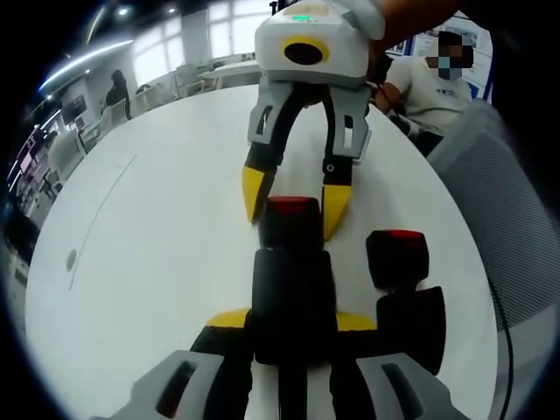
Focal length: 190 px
Operator: depth of the point at x=341, y=122
Roughly is fine. Tell me briefly.
Robot: Estimated at 0.13 metres.
Operator: Depth to the point at x=225, y=216, please. Roughly is fine. Tell me briefly.
Robot: Roughly 0.17 metres.
Operator: Determine whether the point at x=173, y=181 or the point at x=408, y=99 is closer to the camera. Tell me briefly.
Robot: Closer: the point at x=173, y=181
Operator: Tell me which of the point at x=212, y=375 and the point at x=229, y=213 is more distant from the lens. Answer in a sentence.
Robot: The point at x=229, y=213 sits farther back.
Operator: what depth is the point at x=283, y=283 at
Roughly is fine. Answer in a sentence.
Robot: Its depth is about 0.11 metres.
Operator: How far is the point at x=408, y=99 away from the point at x=341, y=122? Roughly is fine. Answer in a sentence.
Robot: My estimate is 0.82 metres.
